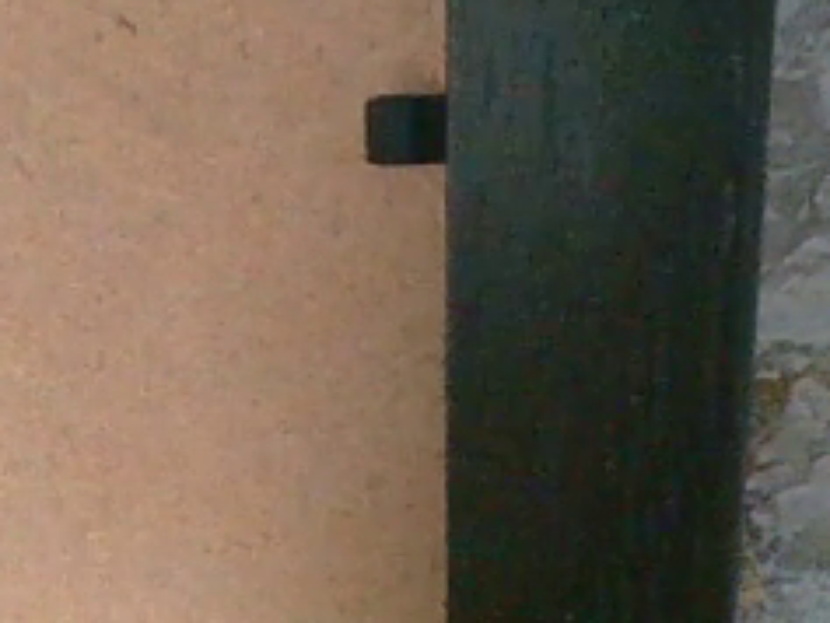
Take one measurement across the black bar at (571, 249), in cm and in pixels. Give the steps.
Real span ≈ 1.9 cm
Endpoints: (451, 247), (756, 254)
Apparent span = sqrt((756 - 451)^2 + (254 - 247)^2) = 305 px
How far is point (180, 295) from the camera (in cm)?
11.7
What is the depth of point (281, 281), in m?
0.115
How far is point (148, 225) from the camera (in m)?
0.116
